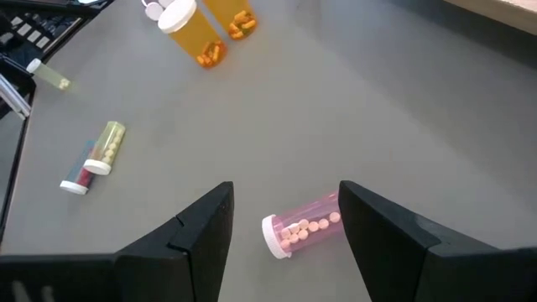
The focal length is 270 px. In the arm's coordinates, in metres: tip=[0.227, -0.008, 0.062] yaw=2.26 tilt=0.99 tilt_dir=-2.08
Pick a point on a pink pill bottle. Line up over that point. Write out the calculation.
Pink pill bottle: pixel (299, 226)
Where the gripper would land: (347, 238)
Error right in the picture ~ -0.025 m
Error up in the picture ~ 0.006 m
Picture right, in the arm's axes = (cos(yaw), sin(yaw)) = (cos(2.26), sin(2.26)) = (-0.636, 0.772)
Picture up, in the arm's axes = (-sin(yaw), cos(yaw)) = (-0.772, -0.636)
Move = error right * picture right + error up * picture up = -0.025 * (-0.636, 0.772) + 0.006 * (-0.772, -0.636) = (0.011, -0.023) m
Target = tip + move = (0.227, -0.008) + (0.011, -0.023) = (0.238, -0.031) m
Distance to move = sqrt(0.011**2 + (-0.023)**2) = 0.025 m
Lined up before the move (within 0.02 m)? 0.025 >= 0.02, so no
